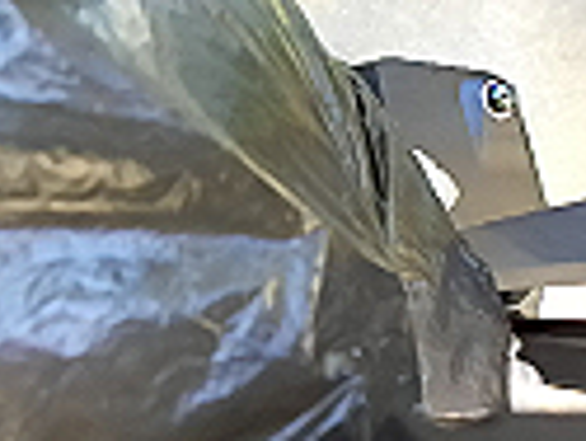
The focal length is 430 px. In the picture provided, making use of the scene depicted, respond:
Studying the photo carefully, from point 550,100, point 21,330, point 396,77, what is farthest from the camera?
point 550,100

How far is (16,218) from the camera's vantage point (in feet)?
0.274

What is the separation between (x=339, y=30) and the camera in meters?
0.831

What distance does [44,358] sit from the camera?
0.077m

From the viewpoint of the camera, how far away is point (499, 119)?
0.608 meters

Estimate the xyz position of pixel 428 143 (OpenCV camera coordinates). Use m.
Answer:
(0.169, -0.097, 0.550)

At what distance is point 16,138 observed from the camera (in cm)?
8.7

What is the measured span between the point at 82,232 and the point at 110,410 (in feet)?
0.123

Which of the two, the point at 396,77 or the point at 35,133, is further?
the point at 396,77

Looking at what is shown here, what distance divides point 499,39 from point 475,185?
703mm

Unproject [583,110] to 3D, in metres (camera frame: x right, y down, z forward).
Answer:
(0.750, -0.287, 1.170)

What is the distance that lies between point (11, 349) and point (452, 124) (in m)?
0.582

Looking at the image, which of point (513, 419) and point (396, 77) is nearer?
point (513, 419)

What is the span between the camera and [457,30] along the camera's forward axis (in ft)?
3.390

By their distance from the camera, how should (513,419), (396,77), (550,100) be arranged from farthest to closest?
(550,100) > (396,77) > (513,419)

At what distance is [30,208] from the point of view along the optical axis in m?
0.085

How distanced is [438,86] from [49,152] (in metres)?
0.571

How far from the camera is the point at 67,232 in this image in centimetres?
8.9

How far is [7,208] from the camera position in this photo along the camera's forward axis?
8.3 centimetres

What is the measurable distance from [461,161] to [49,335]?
562 mm

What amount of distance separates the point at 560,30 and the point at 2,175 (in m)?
1.409

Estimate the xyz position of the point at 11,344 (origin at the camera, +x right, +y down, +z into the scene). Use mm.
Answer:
(-52, 23, 75)
